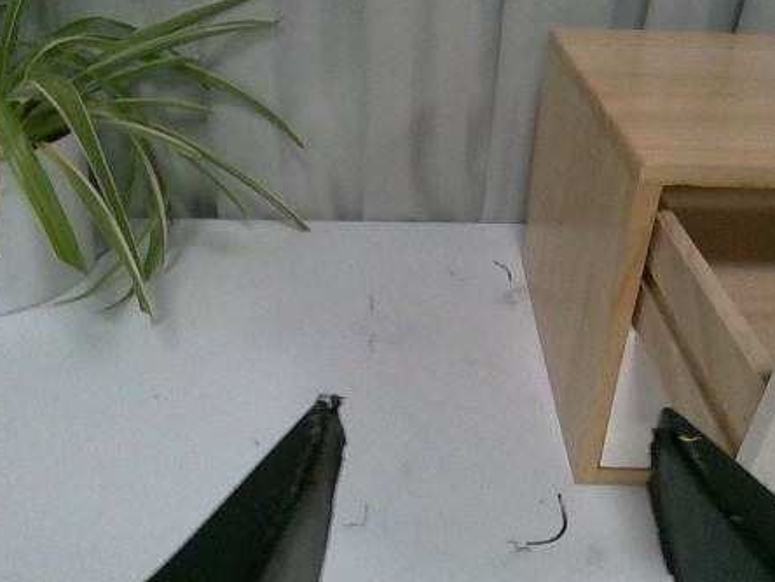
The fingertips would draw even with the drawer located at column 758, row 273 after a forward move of 26 centimetres.
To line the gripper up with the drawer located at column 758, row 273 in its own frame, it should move 18 centimetres right and 14 centimetres down.
